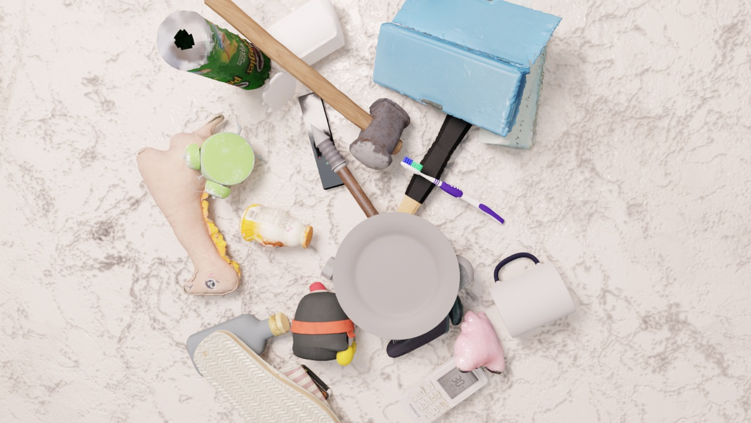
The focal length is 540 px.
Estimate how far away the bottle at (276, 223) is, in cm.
83.1
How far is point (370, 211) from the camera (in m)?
0.76
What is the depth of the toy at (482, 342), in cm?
79.8
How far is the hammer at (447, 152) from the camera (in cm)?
81.5
